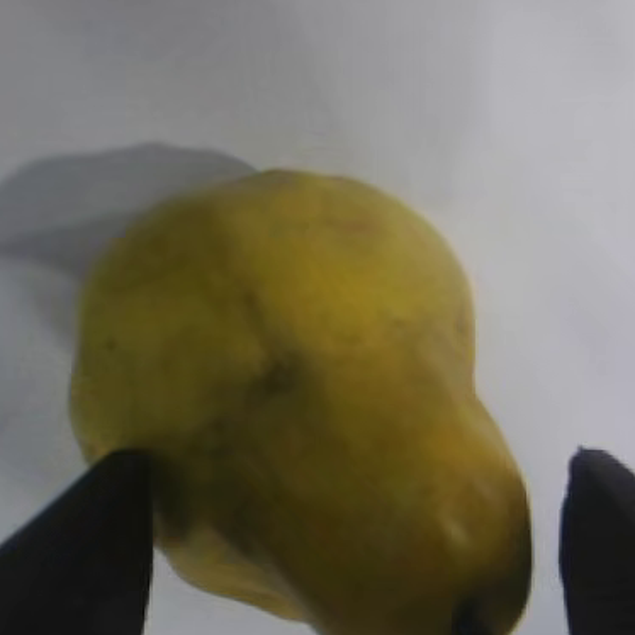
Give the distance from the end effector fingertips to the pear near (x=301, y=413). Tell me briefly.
Close to 0.03 metres.
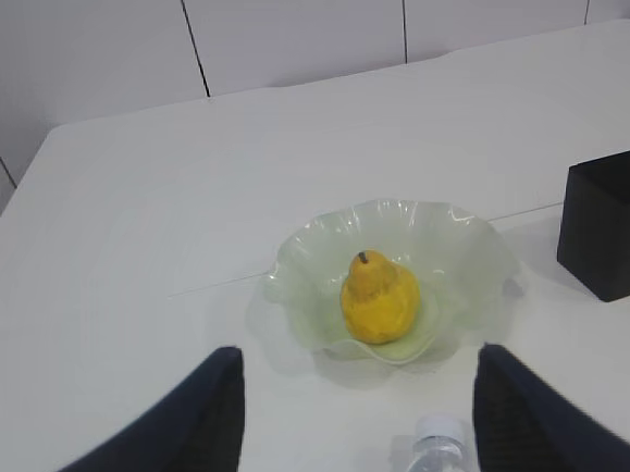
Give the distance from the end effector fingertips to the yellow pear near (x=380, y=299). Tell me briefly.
Close to 0.31 metres.
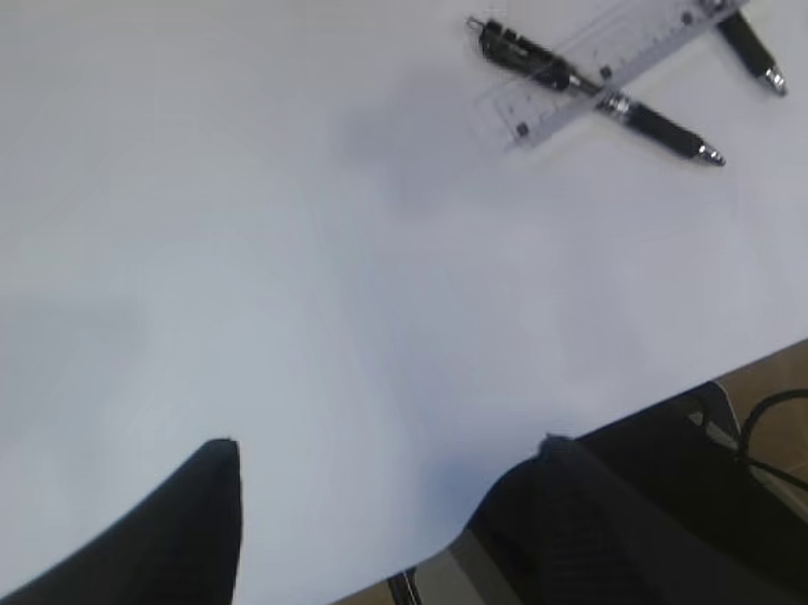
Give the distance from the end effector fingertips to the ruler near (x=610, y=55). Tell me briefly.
Close to 0.30 metres.
